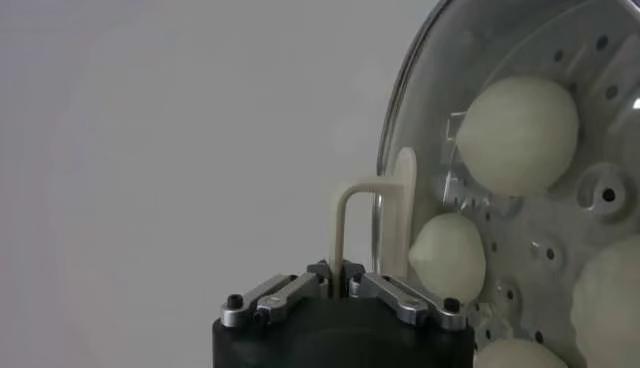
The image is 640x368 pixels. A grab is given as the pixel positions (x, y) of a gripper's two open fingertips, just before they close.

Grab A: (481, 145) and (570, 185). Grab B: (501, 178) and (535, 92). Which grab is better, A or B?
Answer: A

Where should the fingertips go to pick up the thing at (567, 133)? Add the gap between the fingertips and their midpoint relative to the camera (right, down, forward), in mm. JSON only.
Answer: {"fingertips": [[494, 199], [545, 64]], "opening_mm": 86, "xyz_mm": [119, -29, 198]}

